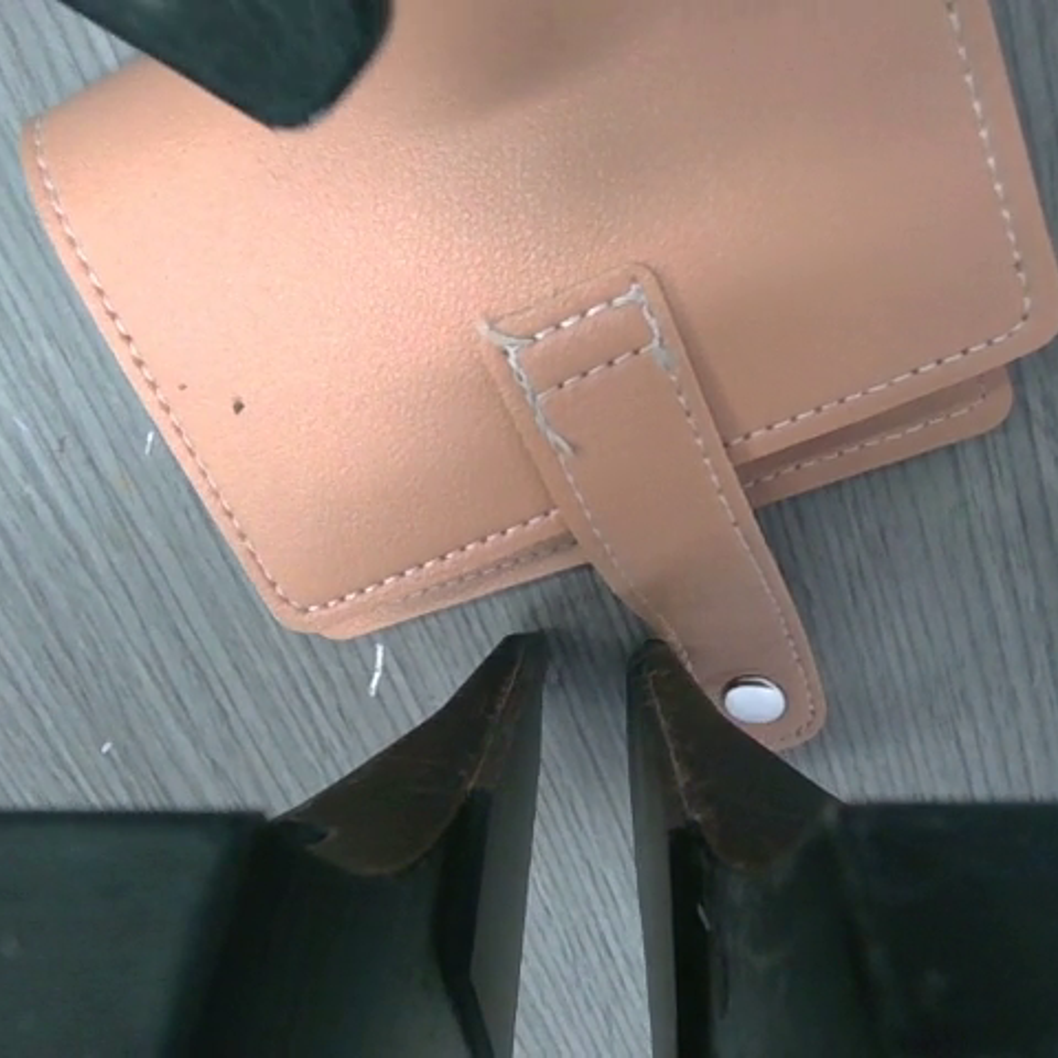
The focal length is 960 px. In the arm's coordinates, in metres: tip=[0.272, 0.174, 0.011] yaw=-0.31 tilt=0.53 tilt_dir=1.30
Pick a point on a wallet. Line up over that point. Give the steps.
Wallet: pixel (631, 281)
Where the gripper would land: (578, 652)
Gap right in the picture ≈ 0.007 m
Gap up in the picture ≈ 0.059 m
Picture right, in the arm's axes = (cos(yaw), sin(yaw)) = (cos(-0.31), sin(-0.31)) = (0.952, -0.305)
Picture up, in the arm's axes = (-sin(yaw), cos(yaw)) = (0.305, 0.952)
Move = gap right × picture right + gap up × picture up = 0.007 × (0.952, -0.305) + 0.059 × (0.305, 0.952) = (0.025, 0.054) m
New position = tip + move = (0.272, 0.174) + (0.025, 0.054) = (0.297, 0.228) m
Distance to move = √(0.025² + 0.054²) = 0.060 m
Lined up before the move (within 0.02 m)? 0.060 ≥ 0.02, so no
